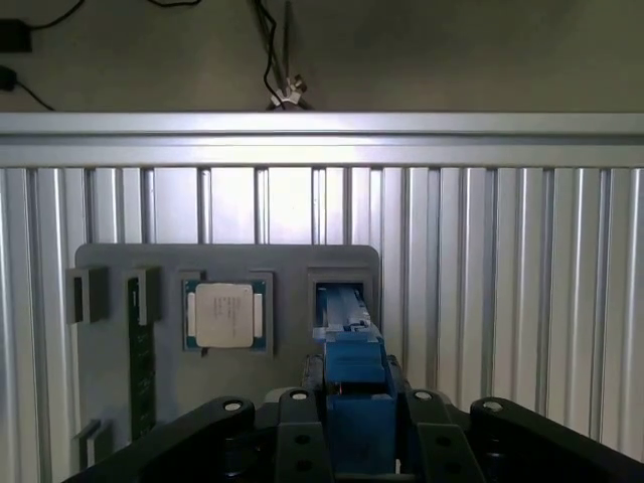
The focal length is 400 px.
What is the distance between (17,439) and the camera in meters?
0.278

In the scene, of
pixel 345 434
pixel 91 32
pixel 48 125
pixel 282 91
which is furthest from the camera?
pixel 91 32

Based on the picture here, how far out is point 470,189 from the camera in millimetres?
273

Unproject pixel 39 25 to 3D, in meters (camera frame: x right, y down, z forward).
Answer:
(-0.765, -0.599, 1.066)

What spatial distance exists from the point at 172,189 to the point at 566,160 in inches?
10.74

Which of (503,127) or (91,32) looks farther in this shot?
(91,32)

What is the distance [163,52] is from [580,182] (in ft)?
3.667

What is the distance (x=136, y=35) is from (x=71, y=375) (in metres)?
1.088

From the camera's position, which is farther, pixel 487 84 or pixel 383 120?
pixel 487 84

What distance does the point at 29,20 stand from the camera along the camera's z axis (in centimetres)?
106.5

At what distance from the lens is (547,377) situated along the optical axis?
27.9 cm

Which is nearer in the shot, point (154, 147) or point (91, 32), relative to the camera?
point (154, 147)

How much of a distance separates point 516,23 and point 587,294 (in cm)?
107.7

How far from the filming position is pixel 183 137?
0.890 ft

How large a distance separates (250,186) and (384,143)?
3.83 inches

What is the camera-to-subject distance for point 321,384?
12.1 centimetres

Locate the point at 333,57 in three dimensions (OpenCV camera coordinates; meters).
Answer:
(0.033, -0.508, 1.064)

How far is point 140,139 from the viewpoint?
0.270m

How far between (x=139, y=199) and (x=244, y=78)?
921mm

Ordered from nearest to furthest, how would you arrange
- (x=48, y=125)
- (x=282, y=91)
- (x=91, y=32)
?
(x=48, y=125), (x=282, y=91), (x=91, y=32)

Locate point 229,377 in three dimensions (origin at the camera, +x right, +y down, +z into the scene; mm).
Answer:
(-63, 91, 273)

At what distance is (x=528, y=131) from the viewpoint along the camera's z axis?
270 mm

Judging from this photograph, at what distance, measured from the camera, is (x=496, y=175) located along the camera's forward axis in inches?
10.79
